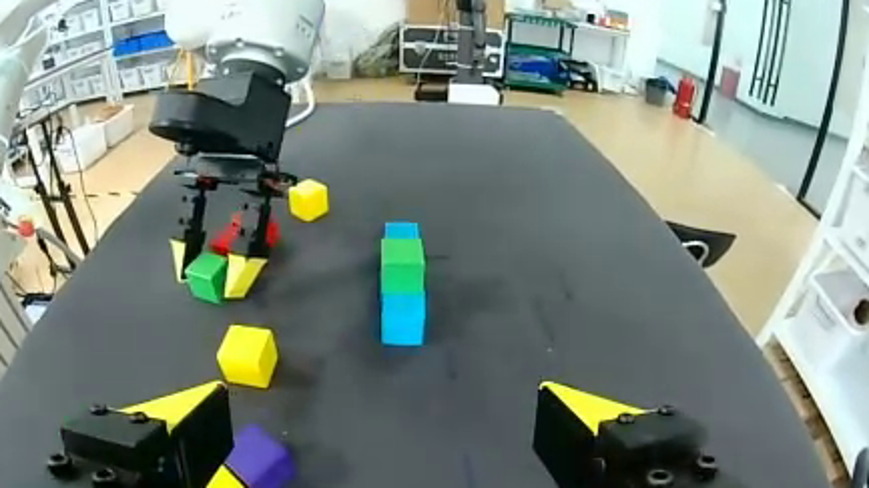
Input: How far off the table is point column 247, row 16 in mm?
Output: 217 millimetres
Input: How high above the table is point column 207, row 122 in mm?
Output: 150 millimetres
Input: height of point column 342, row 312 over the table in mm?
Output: 0 millimetres
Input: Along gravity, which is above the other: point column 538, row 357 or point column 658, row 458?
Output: point column 658, row 458
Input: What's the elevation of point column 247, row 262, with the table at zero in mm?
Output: 39 millimetres
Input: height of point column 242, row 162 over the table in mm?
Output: 105 millimetres
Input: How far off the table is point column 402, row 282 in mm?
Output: 44 millimetres
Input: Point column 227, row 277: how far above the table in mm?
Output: 25 millimetres
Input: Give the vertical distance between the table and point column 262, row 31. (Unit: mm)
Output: 203 millimetres
